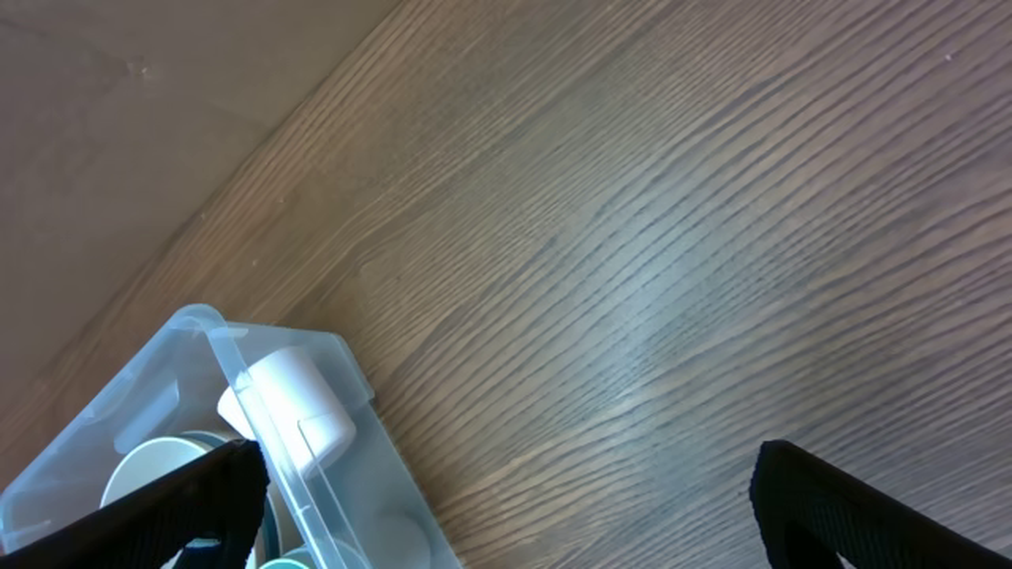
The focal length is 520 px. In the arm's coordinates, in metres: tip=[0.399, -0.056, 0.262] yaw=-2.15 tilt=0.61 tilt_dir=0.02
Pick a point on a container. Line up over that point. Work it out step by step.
Container: pixel (155, 402)
Going straight down, the gripper lands at: (650, 358)
Gap right in the image ≈ -0.353 m
Gap up in the image ≈ -0.037 m
Image right, in the arm's axes = (cos(yaw), sin(yaw)) = (cos(-2.15), sin(-2.15)) = (-0.547, -0.837)
Image up, in the arm's axes = (-sin(yaw), cos(yaw)) = (0.837, -0.547)
Move = gap right × image right + gap up × image up = -0.353 × (-0.547, -0.837) + (-0.037) × (0.837, -0.547) = (0.162, 0.316) m
Target = tip + move = (0.399, -0.056) + (0.162, 0.316) = (0.561, 0.260) m
Distance to move = √(0.162² + 0.316²) = 0.355 m
Lined up already (within 0.02 m)? 0.355 ≥ 0.02, so no
